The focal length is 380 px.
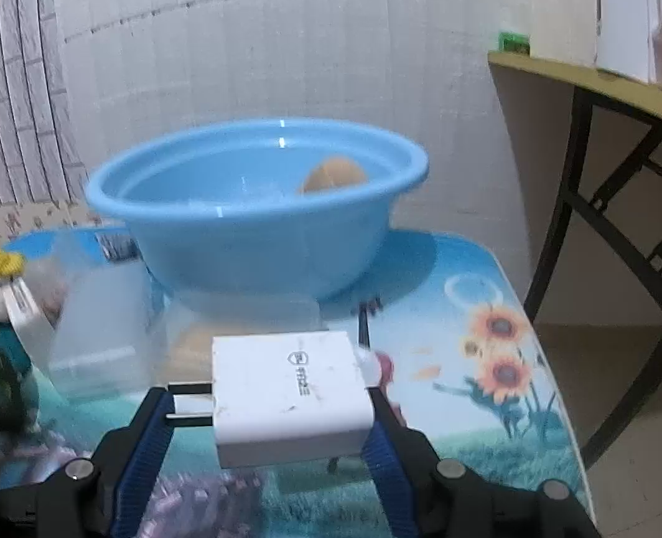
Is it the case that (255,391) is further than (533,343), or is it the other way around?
(533,343)

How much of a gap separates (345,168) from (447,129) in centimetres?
56.9

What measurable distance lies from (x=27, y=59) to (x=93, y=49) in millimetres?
205

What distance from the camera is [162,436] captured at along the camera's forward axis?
9.3 centimetres

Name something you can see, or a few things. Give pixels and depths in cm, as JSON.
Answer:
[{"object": "white charger", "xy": [292, 400], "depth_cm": 10.1}, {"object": "blue basin", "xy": [257, 223], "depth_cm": 17.4}]

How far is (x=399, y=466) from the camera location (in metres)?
0.08

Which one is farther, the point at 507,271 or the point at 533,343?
the point at 507,271

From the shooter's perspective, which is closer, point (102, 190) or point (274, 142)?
point (102, 190)

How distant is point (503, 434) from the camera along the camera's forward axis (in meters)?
0.17

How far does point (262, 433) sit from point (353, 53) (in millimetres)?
693

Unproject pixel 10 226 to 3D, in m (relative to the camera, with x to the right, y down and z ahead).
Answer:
(-0.910, -0.141, 0.812)

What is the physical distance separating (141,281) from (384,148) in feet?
0.74

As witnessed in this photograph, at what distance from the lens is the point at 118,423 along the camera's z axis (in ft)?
0.55

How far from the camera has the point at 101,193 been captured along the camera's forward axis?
8.02 inches

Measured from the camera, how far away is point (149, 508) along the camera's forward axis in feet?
0.43

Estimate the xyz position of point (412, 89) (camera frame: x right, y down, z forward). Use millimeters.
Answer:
(166, -337, 660)

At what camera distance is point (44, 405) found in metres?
0.17

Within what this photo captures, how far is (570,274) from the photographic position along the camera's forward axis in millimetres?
861
